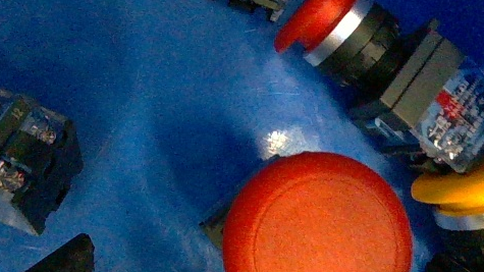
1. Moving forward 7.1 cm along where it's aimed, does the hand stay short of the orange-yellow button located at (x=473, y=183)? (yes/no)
no
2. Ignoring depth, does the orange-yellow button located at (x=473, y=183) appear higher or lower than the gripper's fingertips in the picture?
higher
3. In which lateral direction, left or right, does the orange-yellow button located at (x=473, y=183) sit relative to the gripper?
right
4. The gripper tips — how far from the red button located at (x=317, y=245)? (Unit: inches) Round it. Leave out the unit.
1
